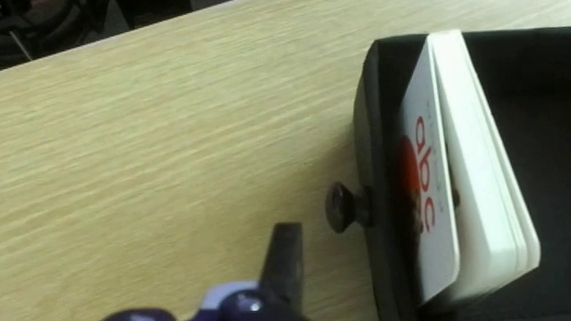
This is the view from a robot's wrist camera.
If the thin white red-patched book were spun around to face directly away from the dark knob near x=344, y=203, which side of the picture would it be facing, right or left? right
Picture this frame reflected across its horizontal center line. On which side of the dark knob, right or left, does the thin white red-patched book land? right
